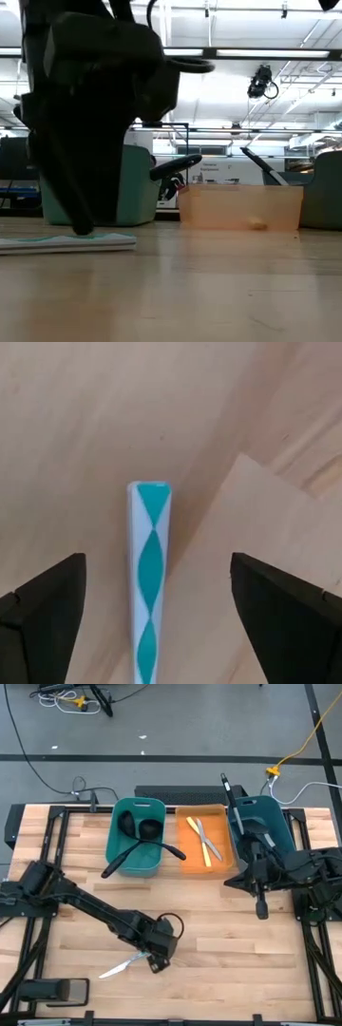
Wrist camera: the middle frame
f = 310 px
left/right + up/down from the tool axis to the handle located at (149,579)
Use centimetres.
Aiming the tool tip at the handle located at (149,579) without moving forward requires 0.3cm to the left and 0.6cm down.
